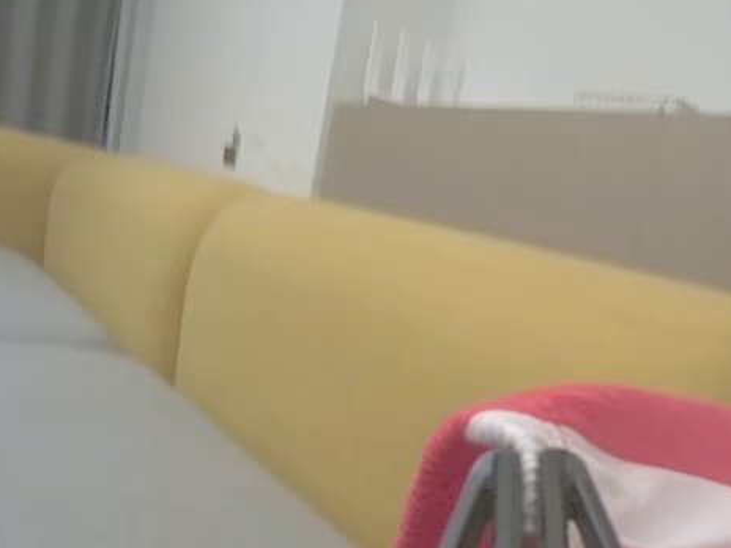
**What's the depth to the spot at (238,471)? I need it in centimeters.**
93.5 cm.

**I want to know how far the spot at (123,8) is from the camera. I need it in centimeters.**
342.1 cm.

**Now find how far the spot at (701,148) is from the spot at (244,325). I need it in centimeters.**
69.6 cm.

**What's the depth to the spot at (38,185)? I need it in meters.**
2.513 m.

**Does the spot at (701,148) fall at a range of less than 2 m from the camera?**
Yes.

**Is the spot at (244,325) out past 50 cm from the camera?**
Yes.

